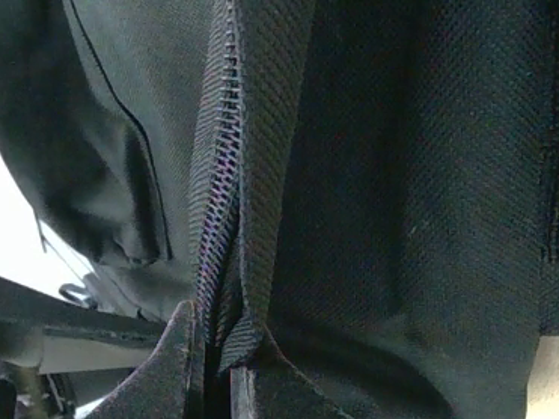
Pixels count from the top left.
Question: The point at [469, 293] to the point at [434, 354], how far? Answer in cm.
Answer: 2.4 centimetres

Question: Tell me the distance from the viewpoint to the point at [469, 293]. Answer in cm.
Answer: 15.2 centimetres

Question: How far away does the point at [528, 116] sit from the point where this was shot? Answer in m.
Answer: 0.131 metres

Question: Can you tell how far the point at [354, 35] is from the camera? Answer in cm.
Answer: 13.8 centimetres

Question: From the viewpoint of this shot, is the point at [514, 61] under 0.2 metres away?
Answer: Yes

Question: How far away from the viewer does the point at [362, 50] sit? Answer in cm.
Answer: 14.0 centimetres

